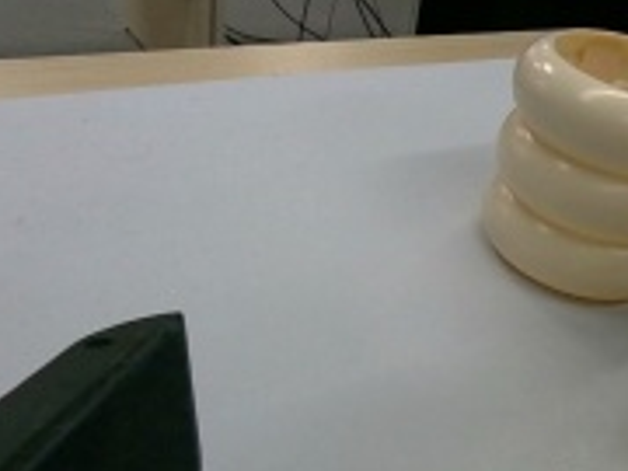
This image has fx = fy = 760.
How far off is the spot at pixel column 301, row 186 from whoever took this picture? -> 40.1 centimeters
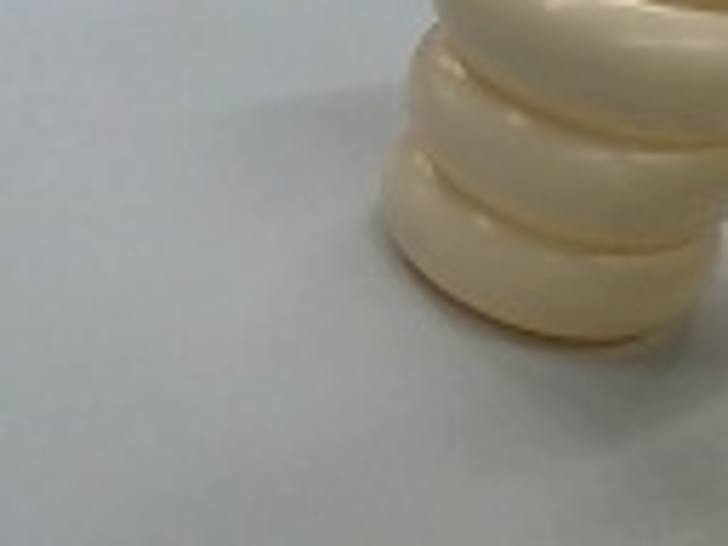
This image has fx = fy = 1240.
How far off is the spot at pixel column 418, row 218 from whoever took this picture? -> 35.1 centimeters
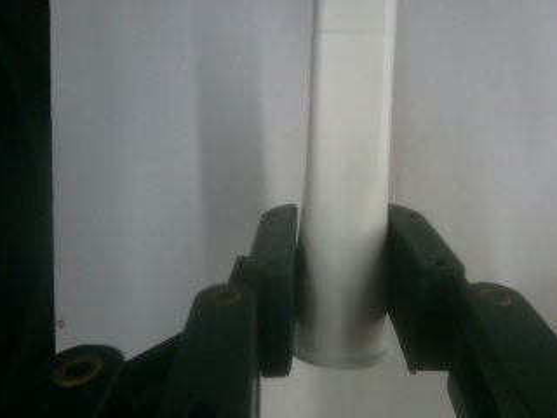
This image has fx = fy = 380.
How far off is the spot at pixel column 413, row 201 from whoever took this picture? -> 18.1 centimeters
